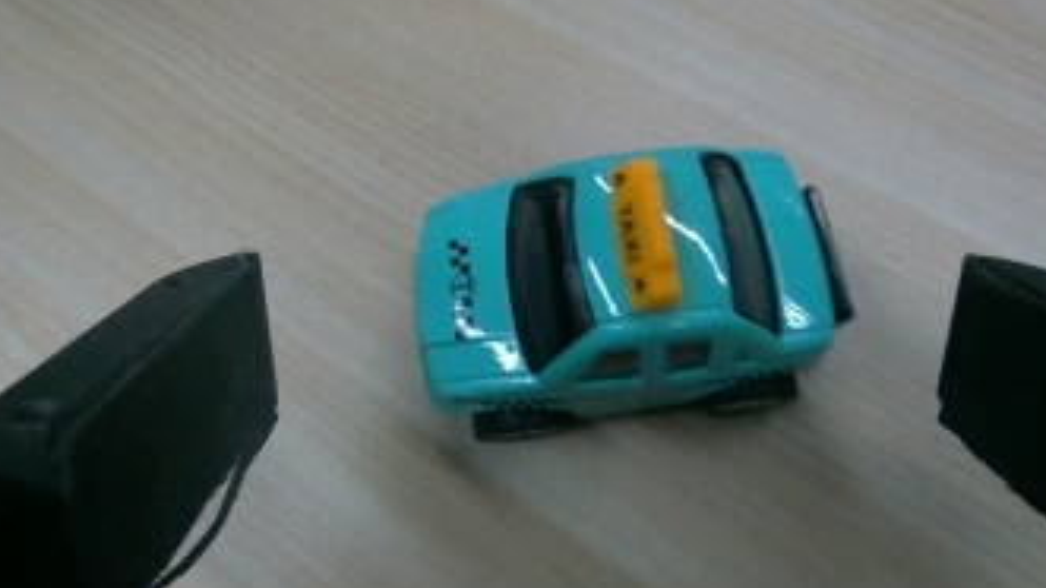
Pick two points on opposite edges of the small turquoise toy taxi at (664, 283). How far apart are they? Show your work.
Physical span ≈ 6.4 cm
Opposite edges: (417, 317), (833, 260)
Span in pixels = √((833 − 417)² + (317 − 260)²) = 420 px
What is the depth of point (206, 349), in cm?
6.9
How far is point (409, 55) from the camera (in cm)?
14.9
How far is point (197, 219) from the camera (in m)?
0.137
